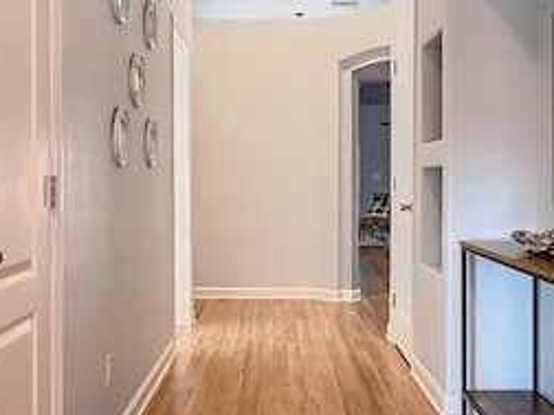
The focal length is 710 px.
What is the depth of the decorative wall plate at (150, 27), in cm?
353.3
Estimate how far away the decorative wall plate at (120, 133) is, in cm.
292.6
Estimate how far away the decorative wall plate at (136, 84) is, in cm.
322.0
